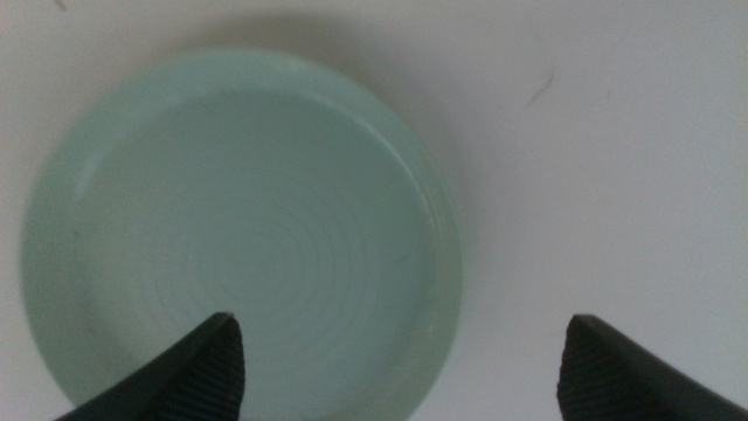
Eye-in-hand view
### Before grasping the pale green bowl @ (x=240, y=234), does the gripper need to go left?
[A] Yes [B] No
A

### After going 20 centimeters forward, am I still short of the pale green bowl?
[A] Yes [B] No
B

